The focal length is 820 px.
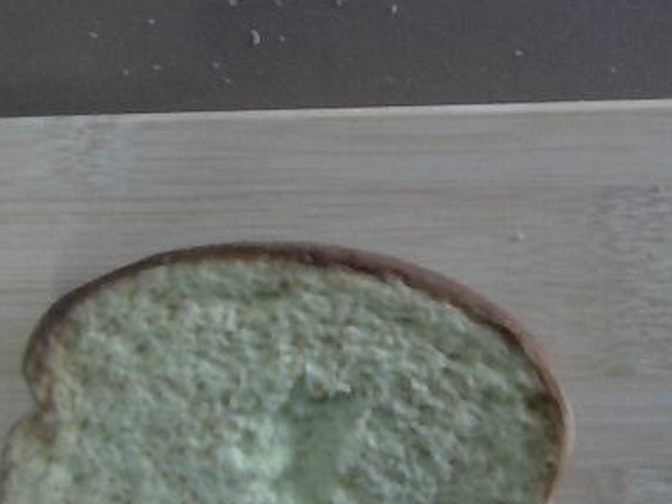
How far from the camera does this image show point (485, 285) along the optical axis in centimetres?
16.6

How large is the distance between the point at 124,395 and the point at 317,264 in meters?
0.04

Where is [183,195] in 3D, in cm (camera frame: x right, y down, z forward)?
(-3.2, -1.2, 17.3)

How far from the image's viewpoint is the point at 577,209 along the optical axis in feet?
0.54

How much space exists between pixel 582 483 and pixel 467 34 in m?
0.10

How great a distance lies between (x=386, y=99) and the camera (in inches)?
7.10

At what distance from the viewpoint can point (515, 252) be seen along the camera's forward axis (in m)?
0.17

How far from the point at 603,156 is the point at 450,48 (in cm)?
4.2

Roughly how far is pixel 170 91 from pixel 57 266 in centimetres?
4.5

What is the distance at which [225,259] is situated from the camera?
0.491 ft

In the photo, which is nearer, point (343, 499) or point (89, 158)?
point (343, 499)

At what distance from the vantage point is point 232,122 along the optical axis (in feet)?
0.56

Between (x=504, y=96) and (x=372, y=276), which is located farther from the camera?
(x=504, y=96)

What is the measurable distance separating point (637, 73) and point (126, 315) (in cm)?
11.7

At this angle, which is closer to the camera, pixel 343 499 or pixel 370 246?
pixel 343 499

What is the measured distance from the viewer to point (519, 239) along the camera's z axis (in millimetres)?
165

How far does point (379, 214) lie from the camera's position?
169 millimetres

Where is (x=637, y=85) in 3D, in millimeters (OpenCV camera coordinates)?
(66, -36, 173)

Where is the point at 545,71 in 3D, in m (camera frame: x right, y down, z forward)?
(0.046, -0.040, 0.175)

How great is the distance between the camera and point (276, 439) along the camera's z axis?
0.485 feet

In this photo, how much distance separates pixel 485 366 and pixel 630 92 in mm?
72
